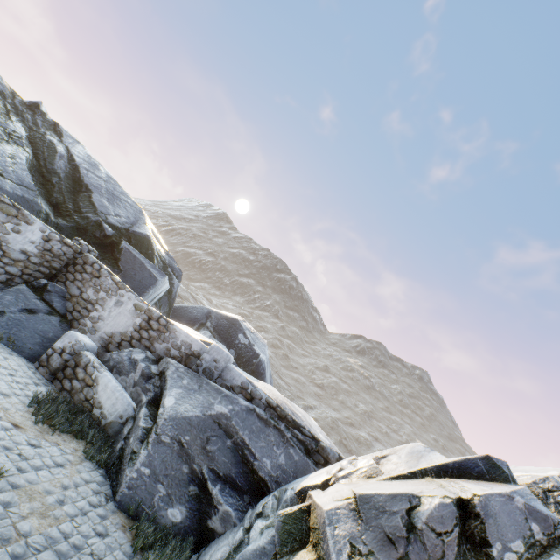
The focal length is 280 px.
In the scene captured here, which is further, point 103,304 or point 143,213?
point 143,213

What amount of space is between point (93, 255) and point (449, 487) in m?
11.6

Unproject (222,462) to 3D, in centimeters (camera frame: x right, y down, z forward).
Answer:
(-124, 394, 605)

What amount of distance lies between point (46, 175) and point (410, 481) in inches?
653

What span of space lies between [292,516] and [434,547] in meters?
2.14

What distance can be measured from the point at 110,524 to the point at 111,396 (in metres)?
2.99

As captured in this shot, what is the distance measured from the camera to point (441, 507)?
3.64 metres

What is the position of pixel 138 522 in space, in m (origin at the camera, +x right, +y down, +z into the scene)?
(-2.44, 4.19, 4.84)

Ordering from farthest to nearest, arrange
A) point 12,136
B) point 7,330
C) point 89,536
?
point 12,136 → point 7,330 → point 89,536

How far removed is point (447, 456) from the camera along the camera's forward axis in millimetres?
62656

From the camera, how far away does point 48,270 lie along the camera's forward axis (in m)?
9.05

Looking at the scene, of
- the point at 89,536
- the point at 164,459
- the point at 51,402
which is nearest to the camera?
the point at 89,536

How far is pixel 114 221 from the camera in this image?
13016mm

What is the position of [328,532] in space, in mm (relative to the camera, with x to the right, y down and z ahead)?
(660, 3428, 3803)

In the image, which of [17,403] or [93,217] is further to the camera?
[93,217]

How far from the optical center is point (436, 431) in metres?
74.8

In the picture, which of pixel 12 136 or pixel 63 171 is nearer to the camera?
pixel 12 136

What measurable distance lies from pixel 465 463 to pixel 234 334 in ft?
48.0

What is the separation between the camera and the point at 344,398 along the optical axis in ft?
175

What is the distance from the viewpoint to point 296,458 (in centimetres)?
670

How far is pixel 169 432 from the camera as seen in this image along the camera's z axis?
5828mm

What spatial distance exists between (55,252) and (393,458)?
11.2 meters

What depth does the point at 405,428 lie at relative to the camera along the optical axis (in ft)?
200
